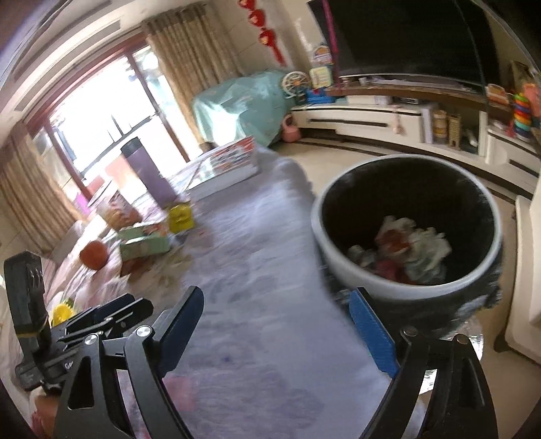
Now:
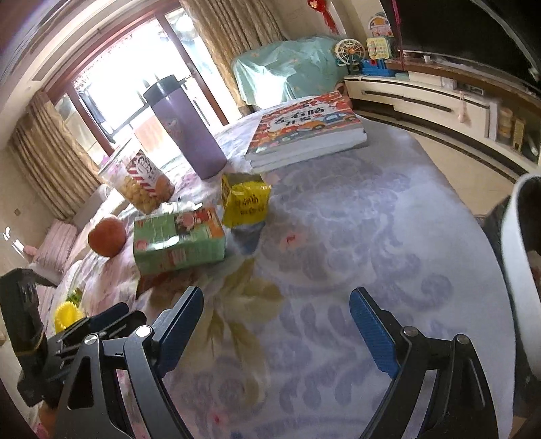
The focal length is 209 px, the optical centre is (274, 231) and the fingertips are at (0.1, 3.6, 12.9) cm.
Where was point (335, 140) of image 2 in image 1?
[237, 174]
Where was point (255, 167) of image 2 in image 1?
[191, 198]
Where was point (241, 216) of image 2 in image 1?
[177, 225]
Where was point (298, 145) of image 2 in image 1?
[216, 180]
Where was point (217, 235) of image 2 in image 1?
[163, 235]
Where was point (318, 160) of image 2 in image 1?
[227, 189]
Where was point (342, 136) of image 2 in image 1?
[241, 171]
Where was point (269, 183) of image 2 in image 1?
[198, 206]
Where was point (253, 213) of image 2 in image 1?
[184, 223]
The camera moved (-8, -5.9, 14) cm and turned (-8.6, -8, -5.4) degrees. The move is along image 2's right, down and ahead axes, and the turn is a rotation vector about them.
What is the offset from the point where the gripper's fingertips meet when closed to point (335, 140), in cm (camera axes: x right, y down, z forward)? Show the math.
Same point in image 1: (237, 174)
Lens distortion: too large to triangulate
Depth ≈ 22.7 cm
Right of the camera ≈ 7.4 cm
Down from the camera ≈ -11.0 cm
From the fingertips = (right, down, depth) − fingertips = (7.4, -11.0, 22.7) − (0.1, 3.6, 12.9) = (7.3, -14.6, 9.8) cm
Would closing now pinch that exact spot? no
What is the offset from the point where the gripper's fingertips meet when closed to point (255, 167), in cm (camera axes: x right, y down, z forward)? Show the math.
Same point in image 1: (191, 198)
Lens distortion: too large to triangulate
Depth ≈ 27.1 cm
Right of the camera ≈ -2.6 cm
Down from the camera ≈ -8.6 cm
From the fingertips = (right, down, depth) − fingertips = (-2.6, -8.6, 27.1) − (0.1, 3.6, 12.9) = (-2.7, -12.2, 14.2) cm
Would closing now pinch that exact spot? no
